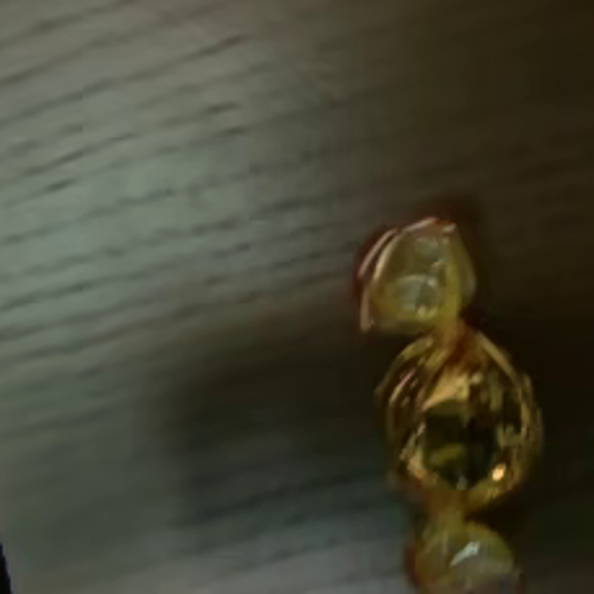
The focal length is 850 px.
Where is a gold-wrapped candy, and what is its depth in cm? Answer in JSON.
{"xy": [457, 400], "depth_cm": 11.3}
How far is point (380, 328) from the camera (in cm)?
12.0
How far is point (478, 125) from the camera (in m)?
0.12
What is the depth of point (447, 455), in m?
0.11
